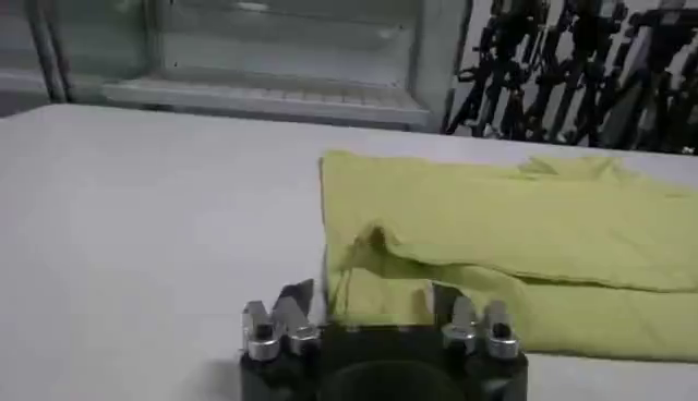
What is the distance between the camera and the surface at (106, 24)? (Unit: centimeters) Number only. 100
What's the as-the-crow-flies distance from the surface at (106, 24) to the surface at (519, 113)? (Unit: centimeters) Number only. 121
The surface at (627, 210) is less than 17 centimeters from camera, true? Nope.
